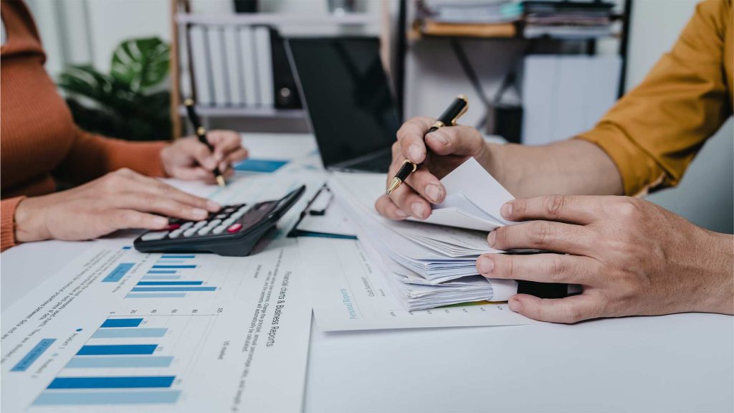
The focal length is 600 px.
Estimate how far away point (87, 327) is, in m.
0.425
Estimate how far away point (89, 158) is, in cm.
91.5
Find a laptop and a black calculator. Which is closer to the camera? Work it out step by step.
Laptop: pixel (346, 100), depth ≈ 98.1 cm
Black calculator: pixel (220, 229), depth ≈ 54.8 cm
Compare the depths: 54.8 < 98.1
Closer: black calculator
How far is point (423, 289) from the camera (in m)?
0.454
